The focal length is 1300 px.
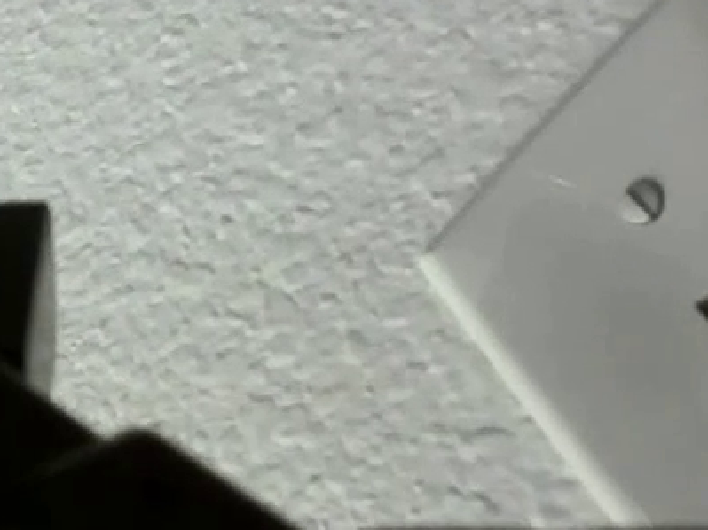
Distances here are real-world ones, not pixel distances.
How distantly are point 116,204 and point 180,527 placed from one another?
8.53 inches

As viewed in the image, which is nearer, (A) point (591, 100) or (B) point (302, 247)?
(A) point (591, 100)

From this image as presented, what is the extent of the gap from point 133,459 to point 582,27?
0.513 ft

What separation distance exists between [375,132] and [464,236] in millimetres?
36

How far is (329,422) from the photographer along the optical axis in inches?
9.33

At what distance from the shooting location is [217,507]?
0.306 ft

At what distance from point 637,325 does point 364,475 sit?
0.055 m

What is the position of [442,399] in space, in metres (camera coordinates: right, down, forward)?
(0.014, 0.022, 0.223)

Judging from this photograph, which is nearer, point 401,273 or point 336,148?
point 401,273

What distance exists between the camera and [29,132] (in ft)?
1.105

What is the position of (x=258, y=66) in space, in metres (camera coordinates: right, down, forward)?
(-0.021, -0.044, 0.285)

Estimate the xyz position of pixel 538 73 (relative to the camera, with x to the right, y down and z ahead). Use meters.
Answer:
(0.032, -0.034, 0.234)

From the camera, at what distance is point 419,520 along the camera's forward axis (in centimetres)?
21.9

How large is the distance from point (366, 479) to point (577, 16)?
0.088 meters

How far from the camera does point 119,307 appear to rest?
28.7cm

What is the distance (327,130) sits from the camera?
0.864 ft

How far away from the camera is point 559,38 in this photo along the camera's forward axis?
0.769 feet

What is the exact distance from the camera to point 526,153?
0.740 ft

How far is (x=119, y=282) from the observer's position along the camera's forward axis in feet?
0.951

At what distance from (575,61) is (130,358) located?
11.3 cm

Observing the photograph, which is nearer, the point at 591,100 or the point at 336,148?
the point at 591,100
